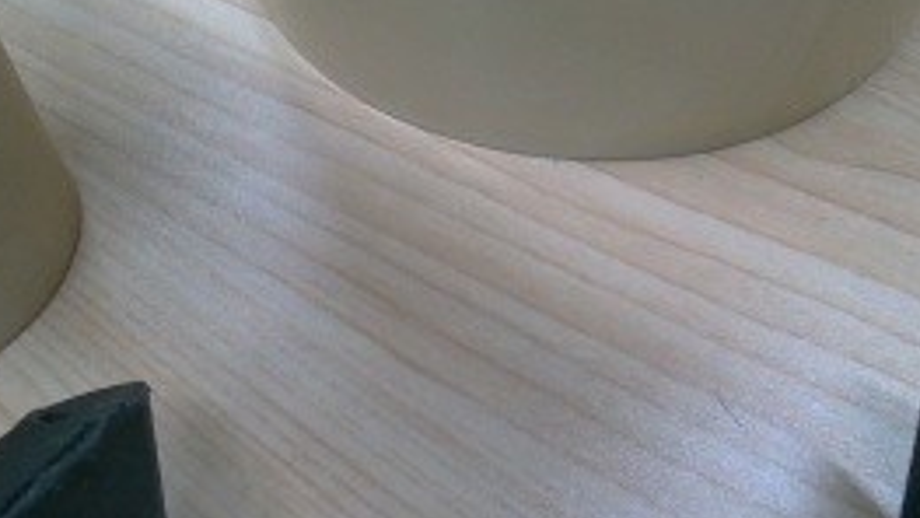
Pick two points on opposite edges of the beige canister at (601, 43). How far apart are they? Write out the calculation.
True size ≈ 9.9 cm
Edges: (295, 43), (893, 43)
Size in pixels = 893 − 295 = 598 px
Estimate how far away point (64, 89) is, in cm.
13.1
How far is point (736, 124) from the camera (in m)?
0.120
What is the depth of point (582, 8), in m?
0.100
